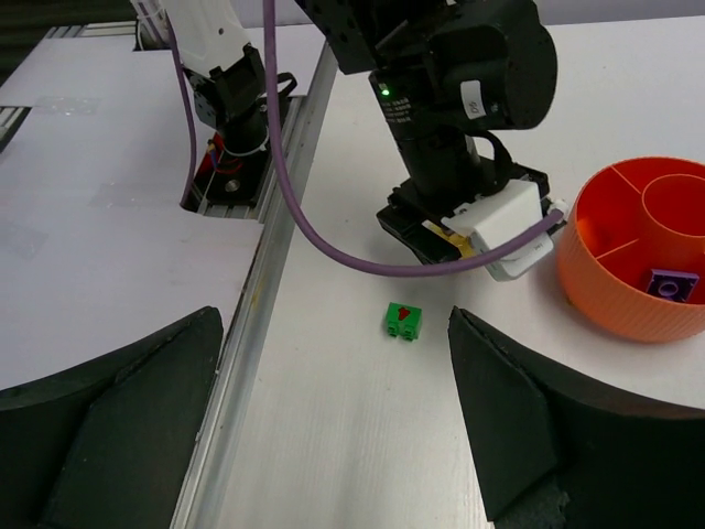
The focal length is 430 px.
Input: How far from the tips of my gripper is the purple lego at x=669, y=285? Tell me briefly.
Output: Estimated at 32.2 cm.
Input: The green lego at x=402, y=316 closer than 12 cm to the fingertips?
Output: no
